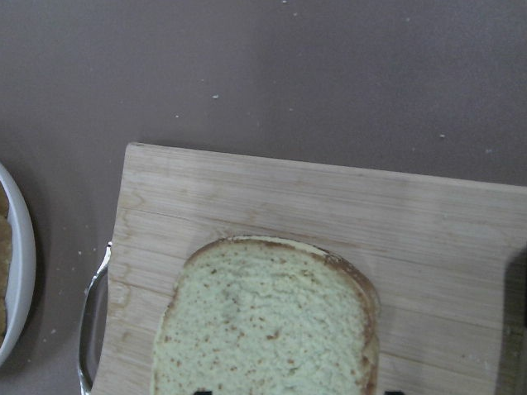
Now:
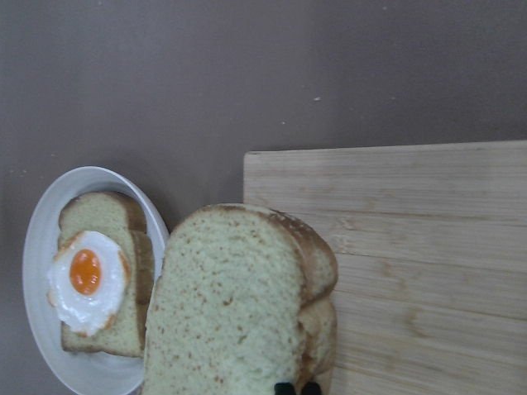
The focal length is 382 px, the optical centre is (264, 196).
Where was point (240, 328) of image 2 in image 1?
moved
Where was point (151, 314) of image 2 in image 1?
moved
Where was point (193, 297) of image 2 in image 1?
moved
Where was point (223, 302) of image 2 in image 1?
moved
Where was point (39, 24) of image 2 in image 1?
out of view
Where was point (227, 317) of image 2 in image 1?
moved
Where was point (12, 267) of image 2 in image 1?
out of view
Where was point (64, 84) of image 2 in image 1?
out of view
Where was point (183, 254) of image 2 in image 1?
moved
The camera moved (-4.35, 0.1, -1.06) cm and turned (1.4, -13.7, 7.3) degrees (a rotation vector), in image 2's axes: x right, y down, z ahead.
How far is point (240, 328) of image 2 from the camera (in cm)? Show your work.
In image 1: it moved, so can't triangulate
Depth by eye ~ 14.1 cm
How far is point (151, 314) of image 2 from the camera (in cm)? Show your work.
In image 1: it moved, so can't triangulate
Depth by eye ~ 16.9 cm
